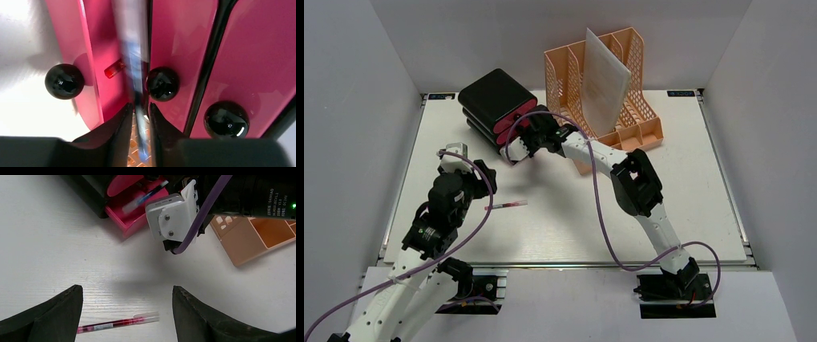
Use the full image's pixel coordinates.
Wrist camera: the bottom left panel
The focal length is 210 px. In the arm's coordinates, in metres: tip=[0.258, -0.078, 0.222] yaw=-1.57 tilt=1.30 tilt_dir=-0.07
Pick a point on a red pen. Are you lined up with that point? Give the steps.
Red pen: at (119, 323)
Going straight down, the gripper lands at: (97, 327)
Offset right in the image ≈ 0.035 m
Offset up in the image ≈ 0.008 m
Image right, in the arm's axes = (cos(yaw), sin(yaw)) = (cos(-1.57), sin(-1.57)) = (0.001, -1.000)
Image up, in the arm's axes = (-sin(yaw), cos(yaw)) = (1.000, 0.001)
Move = offset right × image right + offset up × image up = 0.035 × (0.001, -1.000) + 0.008 × (1.000, 0.001) = (0.008, -0.035) m
Goal = tip + move = (0.258, -0.078) + (0.008, -0.035) = (0.266, -0.113) m
Distance to move = √(0.008² + (-0.035)²) = 0.036 m
Lined up (within 0.02 m)? 0.036 ≥ 0.02, so no
